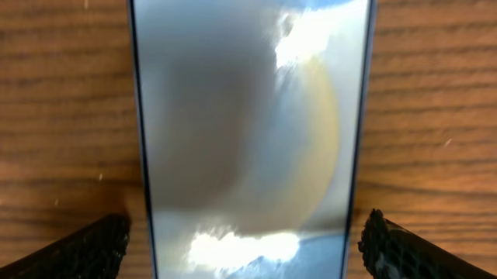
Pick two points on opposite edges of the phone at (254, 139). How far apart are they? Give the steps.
True size ≈ 8.1 cm
Endpoints: (140, 139), (358, 139)
Apparent size = 358 - 140 = 218 px
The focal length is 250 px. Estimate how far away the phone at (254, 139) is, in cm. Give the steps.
Distance = focal length * true size / apparent size = 250 * 8.1 / 218 = 9.3 cm
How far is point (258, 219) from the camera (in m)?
0.101
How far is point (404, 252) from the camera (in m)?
0.075
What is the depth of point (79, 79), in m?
0.084
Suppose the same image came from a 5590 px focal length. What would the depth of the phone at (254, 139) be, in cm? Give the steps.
Distance = focal length * true size / apparent size = 5590 * 8.1 / 218 = 207.7 cm
